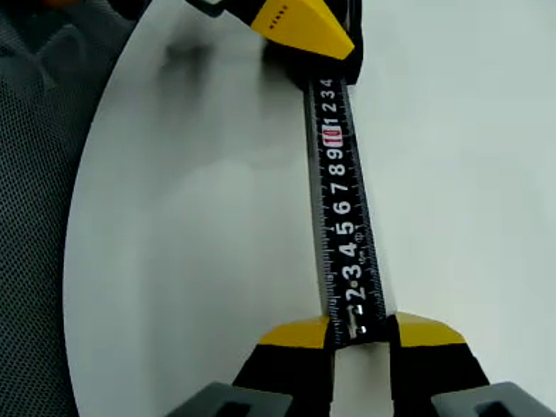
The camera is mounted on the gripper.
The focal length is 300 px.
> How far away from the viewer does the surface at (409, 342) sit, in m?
0.081 m
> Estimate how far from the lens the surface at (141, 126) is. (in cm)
20.2 cm
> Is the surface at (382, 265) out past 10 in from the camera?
No
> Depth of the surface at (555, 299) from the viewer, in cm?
10.1 cm
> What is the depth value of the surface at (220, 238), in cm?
15.7 cm
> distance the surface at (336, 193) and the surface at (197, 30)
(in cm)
20.9 cm
